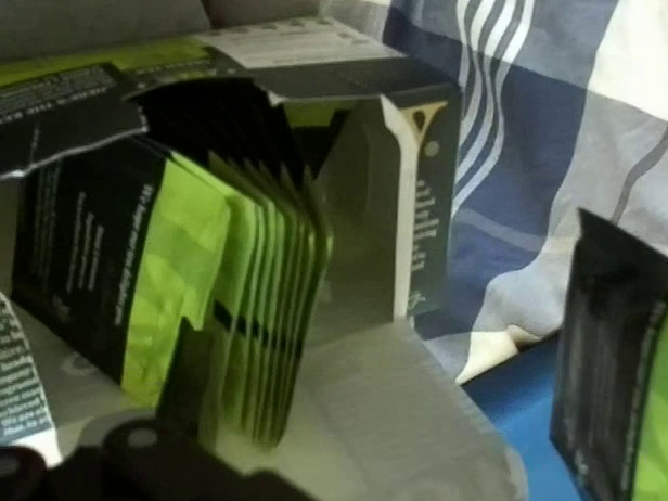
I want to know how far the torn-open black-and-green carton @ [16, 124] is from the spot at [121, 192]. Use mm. approx 28 mm
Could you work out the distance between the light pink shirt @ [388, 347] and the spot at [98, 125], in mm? The camera can't see the light pink shirt from here.
